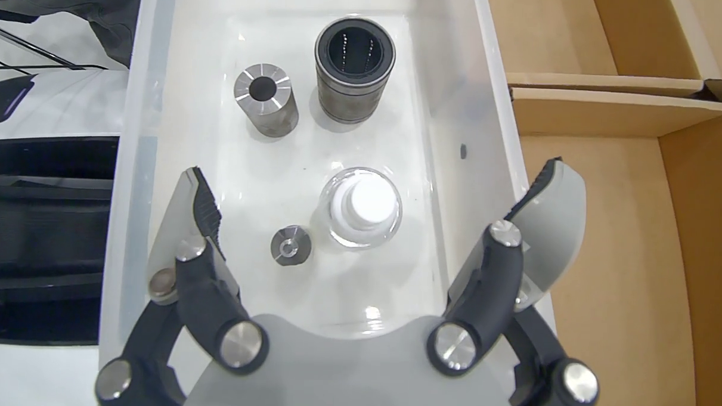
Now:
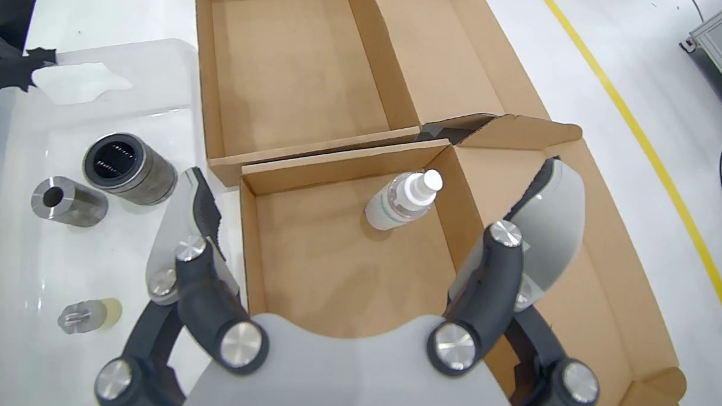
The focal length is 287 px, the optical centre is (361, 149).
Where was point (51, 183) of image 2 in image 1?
[261, 71]
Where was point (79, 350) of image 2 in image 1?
[260, 284]
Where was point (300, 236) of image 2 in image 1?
hidden
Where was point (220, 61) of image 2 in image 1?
out of view
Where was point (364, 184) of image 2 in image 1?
[592, 145]
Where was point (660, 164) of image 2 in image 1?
out of view
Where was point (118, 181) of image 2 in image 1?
[364, 80]
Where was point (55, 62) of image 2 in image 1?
out of view
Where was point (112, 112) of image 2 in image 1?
[305, 4]
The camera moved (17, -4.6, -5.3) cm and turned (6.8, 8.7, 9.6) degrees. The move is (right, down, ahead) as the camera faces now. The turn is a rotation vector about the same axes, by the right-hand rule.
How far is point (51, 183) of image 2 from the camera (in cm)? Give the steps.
In image 1: (261, 71)
Lens distortion: too large to triangulate
Depth ≈ 23.7 cm
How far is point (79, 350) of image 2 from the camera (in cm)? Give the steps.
In image 1: (260, 284)
Lens distortion: too large to triangulate
Depth ≈ 23.5 cm
